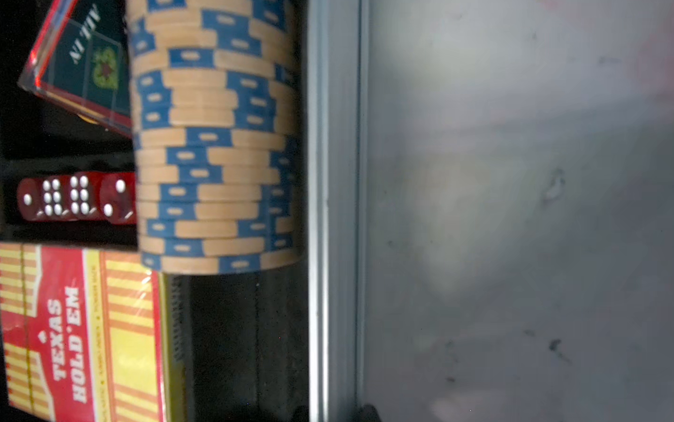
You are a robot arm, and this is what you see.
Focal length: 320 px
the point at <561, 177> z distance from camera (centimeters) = 7.8
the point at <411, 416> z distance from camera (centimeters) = 9.1
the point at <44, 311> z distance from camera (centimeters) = 10.8
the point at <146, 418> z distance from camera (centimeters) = 9.2
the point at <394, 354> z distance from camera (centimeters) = 9.2
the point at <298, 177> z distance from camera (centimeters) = 8.4
